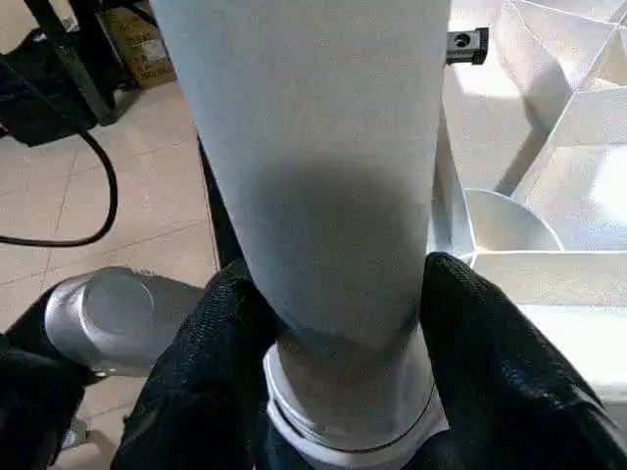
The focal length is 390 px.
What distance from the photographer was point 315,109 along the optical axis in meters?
0.05

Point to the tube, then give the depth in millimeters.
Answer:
(323, 176), 59 millimeters
